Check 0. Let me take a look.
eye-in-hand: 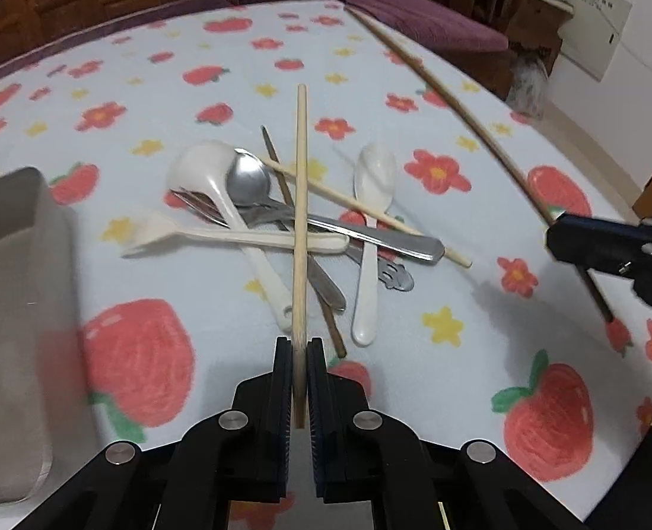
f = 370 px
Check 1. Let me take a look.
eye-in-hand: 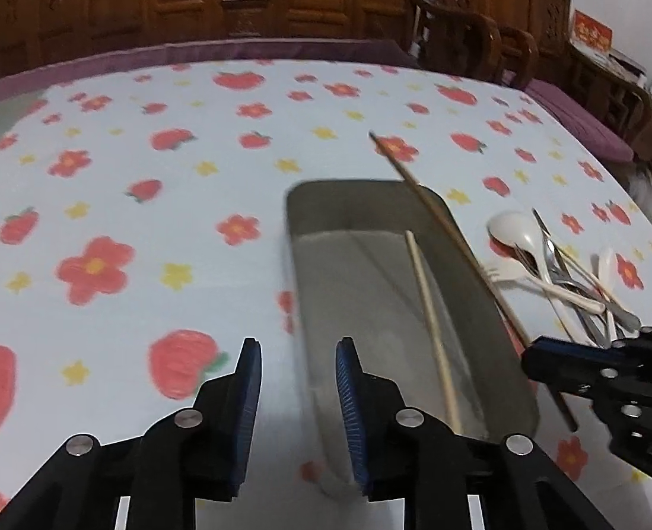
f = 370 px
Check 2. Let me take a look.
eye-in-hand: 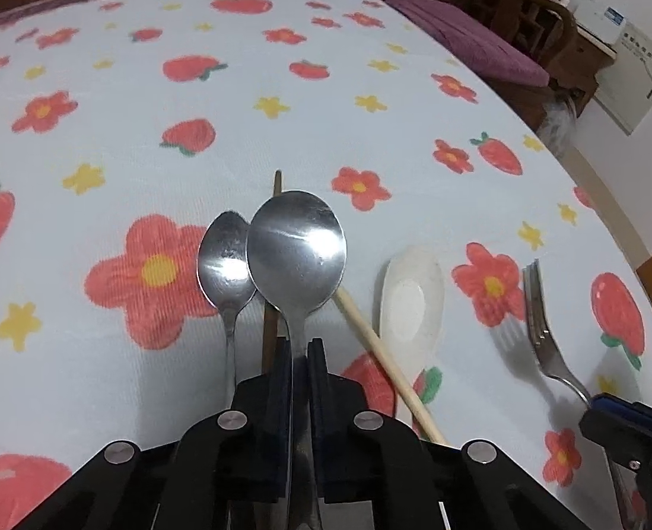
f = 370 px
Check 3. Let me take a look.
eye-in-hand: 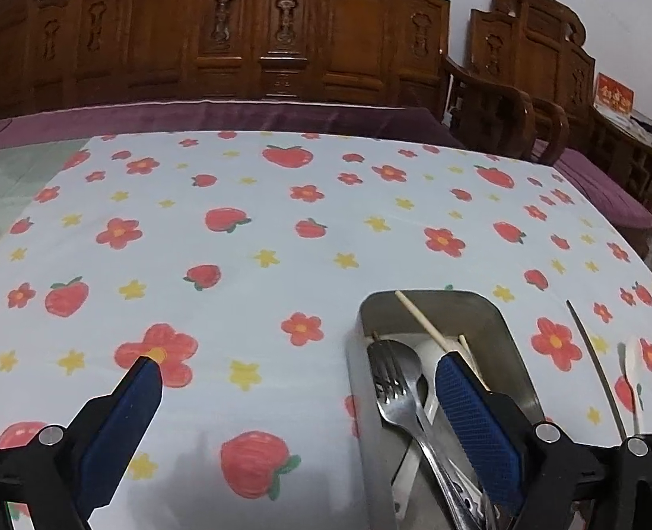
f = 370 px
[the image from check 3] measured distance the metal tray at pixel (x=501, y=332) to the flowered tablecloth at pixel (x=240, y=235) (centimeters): 28.0
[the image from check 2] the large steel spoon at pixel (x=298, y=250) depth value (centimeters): 14.9
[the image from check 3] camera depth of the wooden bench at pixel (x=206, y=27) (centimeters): 100.6
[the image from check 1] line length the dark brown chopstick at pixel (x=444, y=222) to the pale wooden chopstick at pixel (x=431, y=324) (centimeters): 7.5
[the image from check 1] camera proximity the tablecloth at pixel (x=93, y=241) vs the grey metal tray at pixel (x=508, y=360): grey metal tray
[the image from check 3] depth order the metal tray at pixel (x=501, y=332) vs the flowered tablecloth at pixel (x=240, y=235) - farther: flowered tablecloth
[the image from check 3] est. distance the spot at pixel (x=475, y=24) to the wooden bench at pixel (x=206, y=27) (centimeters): 100.6
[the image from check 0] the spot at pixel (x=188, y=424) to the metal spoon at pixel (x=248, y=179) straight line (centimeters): 15.9
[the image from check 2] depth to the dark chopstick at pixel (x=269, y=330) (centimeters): 15.3
